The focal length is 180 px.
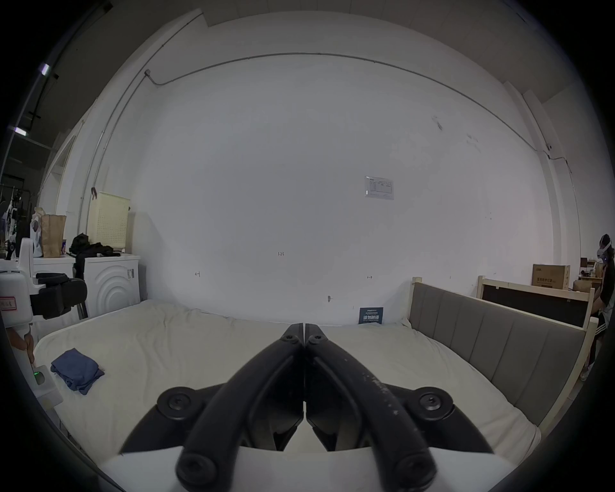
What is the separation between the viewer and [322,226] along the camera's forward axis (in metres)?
1.212

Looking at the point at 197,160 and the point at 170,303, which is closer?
the point at 170,303

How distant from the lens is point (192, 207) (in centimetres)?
122.5

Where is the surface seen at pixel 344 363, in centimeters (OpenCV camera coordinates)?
(1.5, 4.9, 6.5)

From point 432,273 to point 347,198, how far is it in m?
0.881

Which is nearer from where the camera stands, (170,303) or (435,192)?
(170,303)

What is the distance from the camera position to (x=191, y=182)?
48.46 inches

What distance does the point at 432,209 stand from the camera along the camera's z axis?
1211 mm

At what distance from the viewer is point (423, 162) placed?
1222mm

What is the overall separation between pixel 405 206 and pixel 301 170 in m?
0.808

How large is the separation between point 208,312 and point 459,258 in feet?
6.801

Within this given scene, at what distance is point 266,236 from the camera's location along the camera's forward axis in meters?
1.212

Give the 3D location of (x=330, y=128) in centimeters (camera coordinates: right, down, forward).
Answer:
(17.5, -92.7, 123.1)

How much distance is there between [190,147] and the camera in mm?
1240

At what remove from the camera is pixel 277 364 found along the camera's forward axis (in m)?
0.067

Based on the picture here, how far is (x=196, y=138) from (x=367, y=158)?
1.479 m

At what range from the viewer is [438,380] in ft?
1.464

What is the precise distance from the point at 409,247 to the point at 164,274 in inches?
77.29

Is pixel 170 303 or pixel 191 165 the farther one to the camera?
pixel 191 165

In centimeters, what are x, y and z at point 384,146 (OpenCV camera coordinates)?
(61.4, -80.0, 122.7)

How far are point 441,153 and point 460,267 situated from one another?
1.029 m
